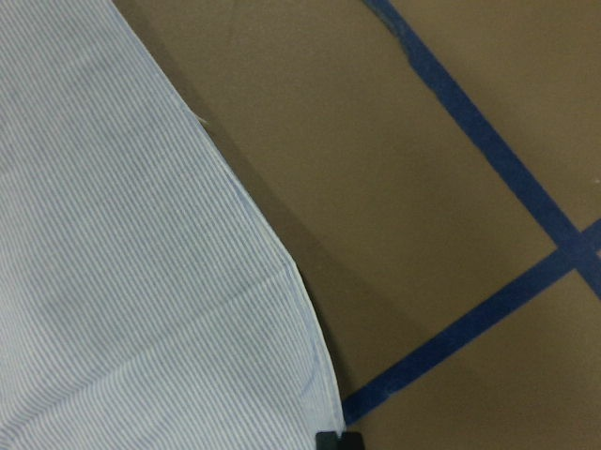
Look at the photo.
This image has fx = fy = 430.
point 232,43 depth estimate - 19.8 cm.
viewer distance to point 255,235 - 19.3 cm.
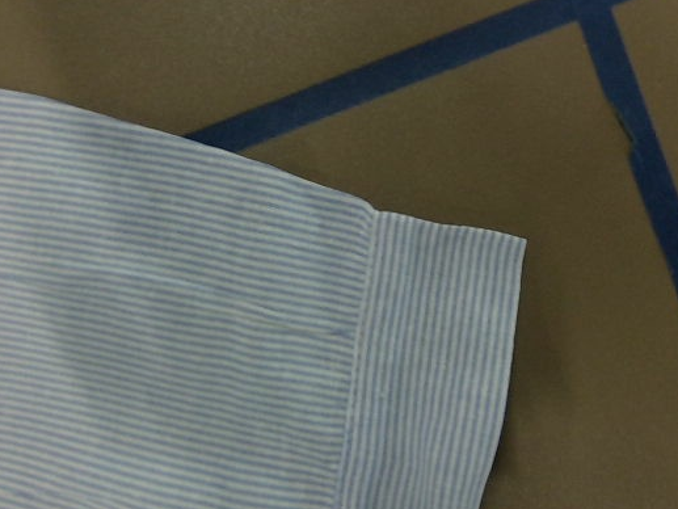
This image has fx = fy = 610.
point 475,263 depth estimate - 17.2 cm.
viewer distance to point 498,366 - 17.3 cm.
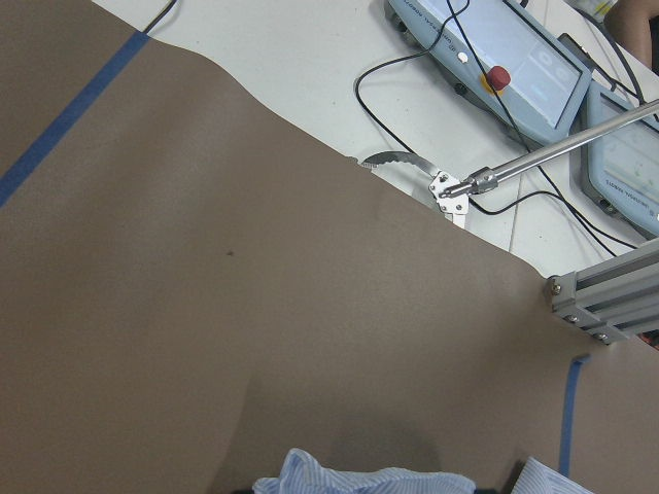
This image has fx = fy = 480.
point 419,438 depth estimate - 30.0 cm.
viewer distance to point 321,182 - 34.2 cm.
